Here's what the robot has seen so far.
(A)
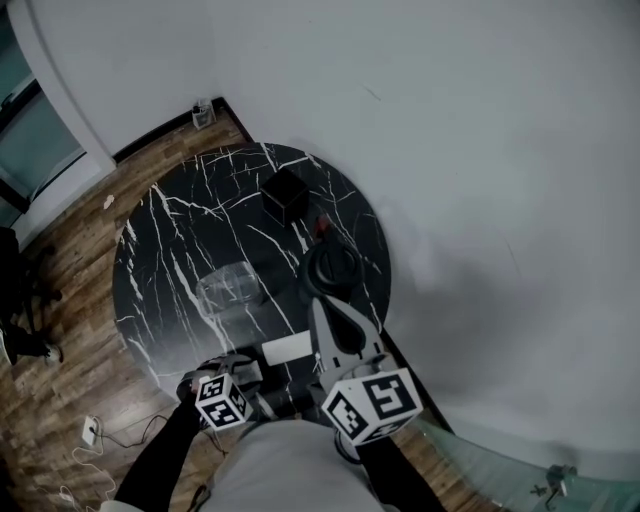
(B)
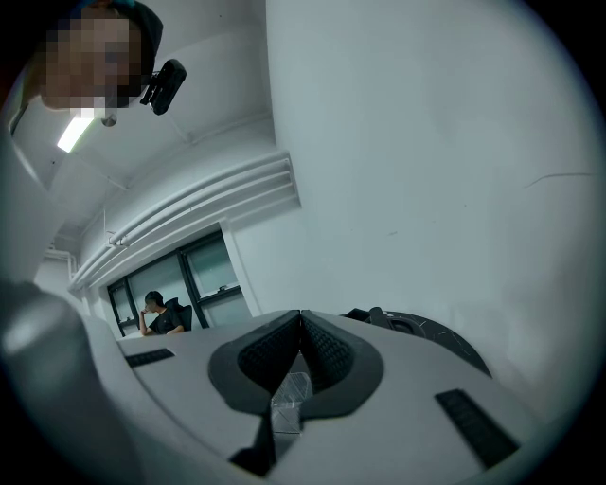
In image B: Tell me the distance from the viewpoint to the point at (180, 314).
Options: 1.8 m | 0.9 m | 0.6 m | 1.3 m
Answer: 1.3 m
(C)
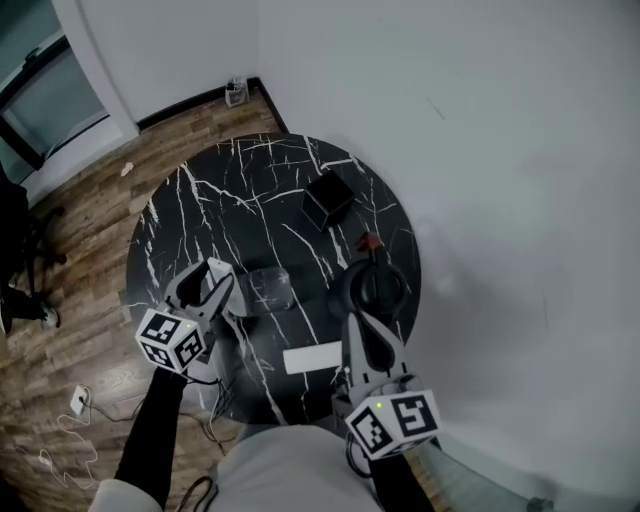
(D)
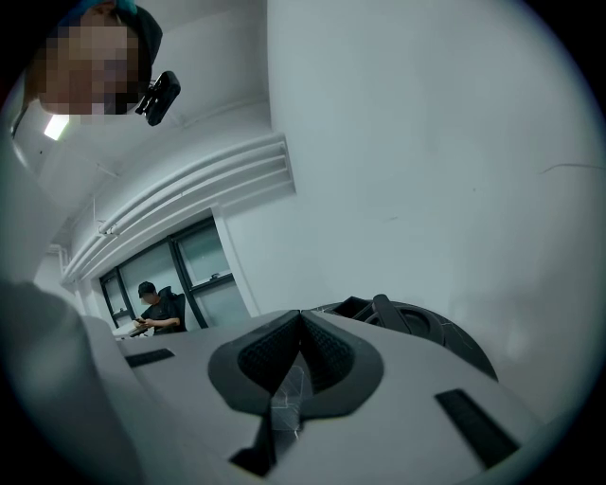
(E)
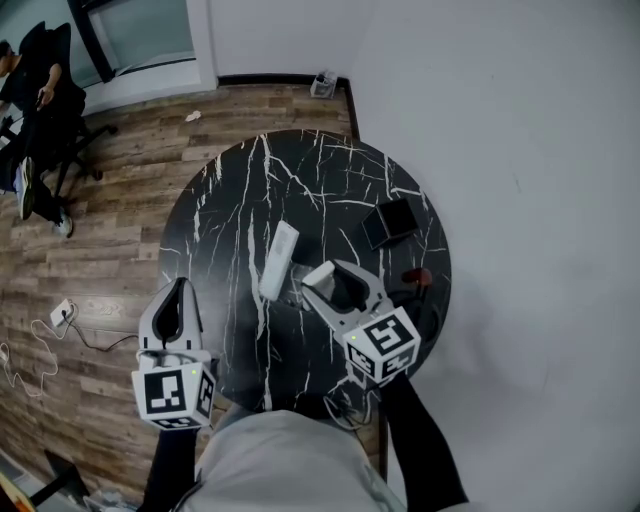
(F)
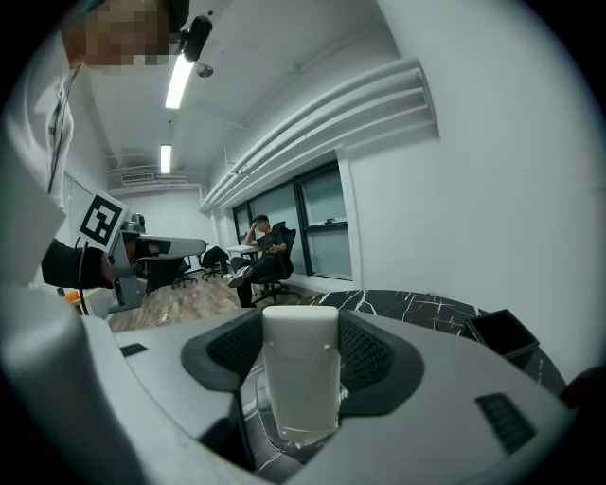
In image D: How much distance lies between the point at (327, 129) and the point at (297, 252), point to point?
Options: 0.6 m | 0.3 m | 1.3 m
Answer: 1.3 m
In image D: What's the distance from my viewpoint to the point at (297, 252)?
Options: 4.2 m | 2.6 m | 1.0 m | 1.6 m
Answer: 1.6 m
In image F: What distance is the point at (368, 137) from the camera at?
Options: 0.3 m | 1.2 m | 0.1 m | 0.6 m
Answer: 1.2 m
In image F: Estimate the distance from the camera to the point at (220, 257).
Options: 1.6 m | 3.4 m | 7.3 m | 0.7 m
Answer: 3.4 m
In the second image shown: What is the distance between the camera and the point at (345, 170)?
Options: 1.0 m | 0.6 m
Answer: 0.6 m
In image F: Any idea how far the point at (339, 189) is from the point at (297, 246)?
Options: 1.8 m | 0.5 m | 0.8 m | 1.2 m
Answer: 1.2 m
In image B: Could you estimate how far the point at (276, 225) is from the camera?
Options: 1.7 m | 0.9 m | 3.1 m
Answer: 1.7 m
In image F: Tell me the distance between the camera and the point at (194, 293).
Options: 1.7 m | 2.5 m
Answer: 2.5 m
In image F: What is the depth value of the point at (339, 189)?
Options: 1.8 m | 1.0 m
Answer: 1.8 m
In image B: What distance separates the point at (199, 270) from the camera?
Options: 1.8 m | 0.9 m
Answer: 1.8 m
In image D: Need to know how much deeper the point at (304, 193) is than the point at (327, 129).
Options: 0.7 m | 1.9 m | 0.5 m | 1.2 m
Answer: 0.7 m
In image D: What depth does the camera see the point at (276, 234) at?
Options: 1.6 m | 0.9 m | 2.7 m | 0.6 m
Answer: 1.6 m
